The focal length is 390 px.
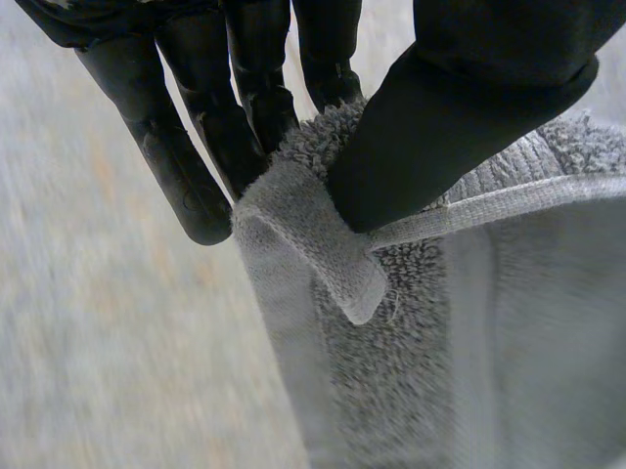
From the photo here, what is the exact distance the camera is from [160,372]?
21.10 inches

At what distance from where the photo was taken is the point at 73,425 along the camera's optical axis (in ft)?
1.648

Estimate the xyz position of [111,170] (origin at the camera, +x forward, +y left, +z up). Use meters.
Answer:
(0.557, 0.295, 0.098)

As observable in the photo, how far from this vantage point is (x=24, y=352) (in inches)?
19.70

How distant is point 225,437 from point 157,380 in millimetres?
126

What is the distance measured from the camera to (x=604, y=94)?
79.7 centimetres

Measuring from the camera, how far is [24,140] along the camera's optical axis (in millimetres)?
535

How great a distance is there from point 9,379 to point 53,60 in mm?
450

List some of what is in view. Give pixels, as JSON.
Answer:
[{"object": "towel", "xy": [421, 372]}]

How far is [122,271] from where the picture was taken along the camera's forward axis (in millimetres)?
542

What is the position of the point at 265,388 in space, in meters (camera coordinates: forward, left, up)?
(0.567, 0.072, -0.224)

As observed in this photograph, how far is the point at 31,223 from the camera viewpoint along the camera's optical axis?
1.715 feet

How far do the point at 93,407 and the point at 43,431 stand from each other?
0.062 meters

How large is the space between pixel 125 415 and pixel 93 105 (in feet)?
1.467

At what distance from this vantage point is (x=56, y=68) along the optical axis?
1.827 ft
